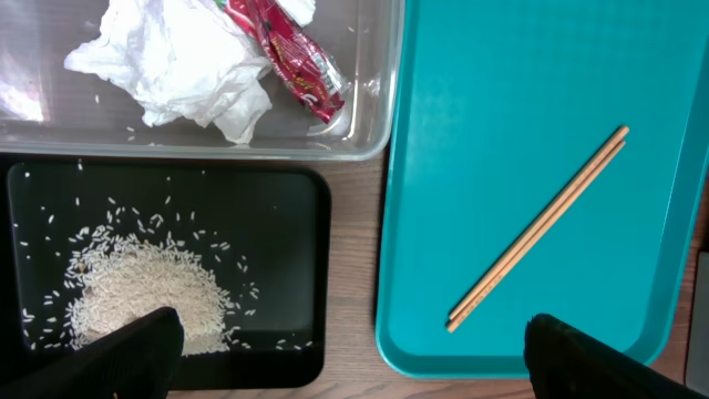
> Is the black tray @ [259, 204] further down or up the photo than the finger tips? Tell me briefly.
The black tray @ [259, 204] is further up in the photo.
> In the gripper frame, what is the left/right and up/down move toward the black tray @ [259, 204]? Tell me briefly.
It's 82 millimeters left and 67 millimeters down.
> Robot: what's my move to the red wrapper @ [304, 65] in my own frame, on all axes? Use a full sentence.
I can touch the red wrapper @ [304, 65] with my fingertips by moving 38 millimeters left, 45 millimeters up and 212 millimeters forward.
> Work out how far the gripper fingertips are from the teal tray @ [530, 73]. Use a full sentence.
The Euclidean distance from the gripper fingertips to the teal tray @ [530, 73] is 307 millimeters.
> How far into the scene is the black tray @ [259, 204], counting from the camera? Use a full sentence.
In this image, the depth of the black tray @ [259, 204] is roughly 311 millimeters.
